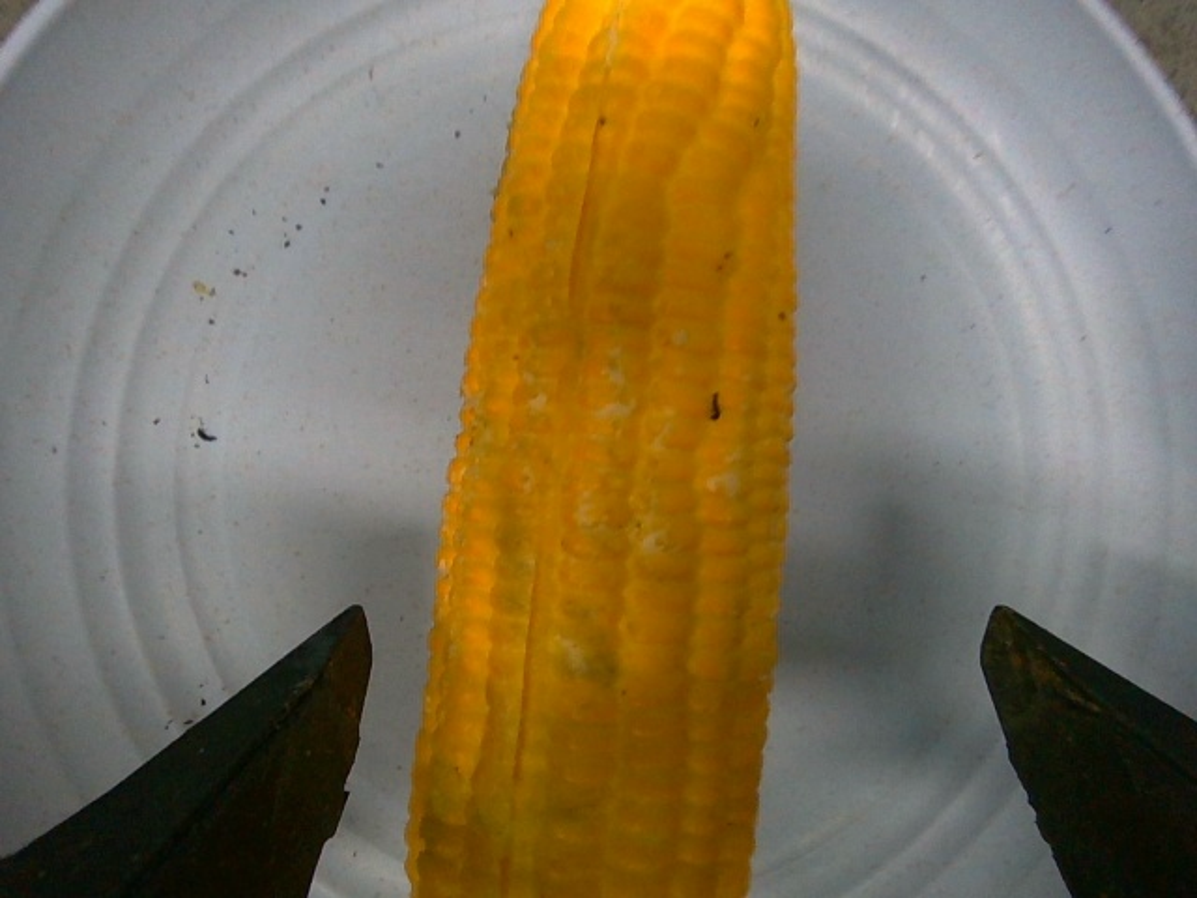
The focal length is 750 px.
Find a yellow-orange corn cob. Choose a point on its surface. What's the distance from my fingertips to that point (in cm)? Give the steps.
Where the fingertips would meet: at (657, 625), depth ≈ 10.0 cm
Yellow-orange corn cob: at (591, 739), depth ≈ 8.9 cm
Forward = object depth - fingertip depth = 8.9 - 10.0 = -1.1 cm
Right of the fingertips ≈ -0.9 cm
Down from the fingertips ≈ 1.1 cm
Straight-line distance = sqrt(forward^2 + right^2 + down^2) = sqrt((-1.1)^2 + (-0.9)^2 + 1.1^2) = 1.8 cm
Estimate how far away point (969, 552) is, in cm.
14.4
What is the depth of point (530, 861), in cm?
9.0
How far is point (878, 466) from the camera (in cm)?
14.3
